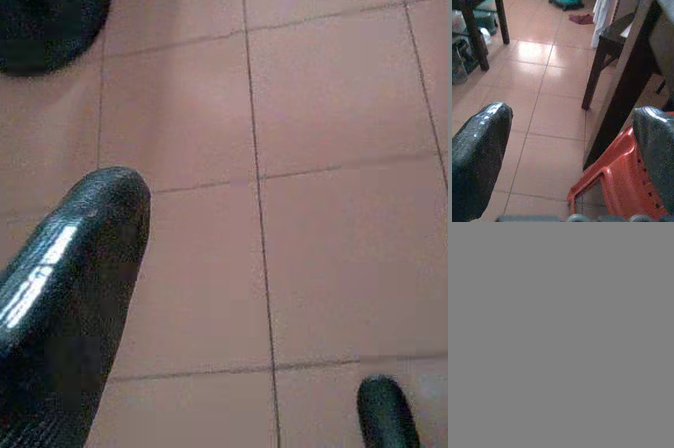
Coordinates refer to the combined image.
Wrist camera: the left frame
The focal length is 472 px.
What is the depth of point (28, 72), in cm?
93.9
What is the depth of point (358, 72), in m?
0.83
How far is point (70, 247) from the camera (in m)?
0.07
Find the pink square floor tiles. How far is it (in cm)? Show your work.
Position in the image: (335, 88)
Edge pixels: (255, 106), (417, 76)
Size in pixels = √((417 − 255)² + (106 − 76)²) = 165 px
Real size ≈ 28.6 cm
Depth = focal length × real size / size in pixels = 472 × 28.6 / 165 = 81.8 cm
